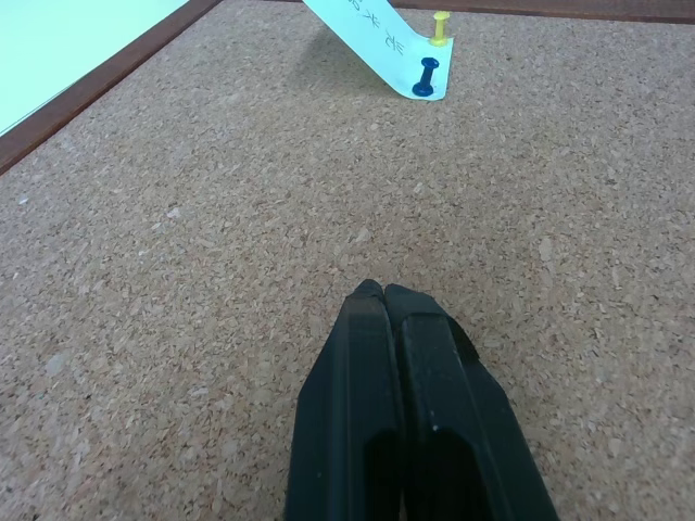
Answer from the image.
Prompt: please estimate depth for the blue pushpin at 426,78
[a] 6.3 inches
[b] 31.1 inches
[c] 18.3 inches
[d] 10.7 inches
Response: [a]

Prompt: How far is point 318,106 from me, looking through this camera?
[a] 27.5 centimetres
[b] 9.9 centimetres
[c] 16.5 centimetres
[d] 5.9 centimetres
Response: [c]

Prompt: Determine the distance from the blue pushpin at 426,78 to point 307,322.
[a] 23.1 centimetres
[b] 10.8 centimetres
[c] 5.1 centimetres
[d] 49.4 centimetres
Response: [b]

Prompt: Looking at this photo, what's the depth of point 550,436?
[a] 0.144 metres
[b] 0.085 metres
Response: [b]

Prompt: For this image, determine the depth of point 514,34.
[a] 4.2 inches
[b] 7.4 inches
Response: [b]

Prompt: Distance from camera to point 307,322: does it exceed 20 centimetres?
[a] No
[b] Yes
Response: [a]

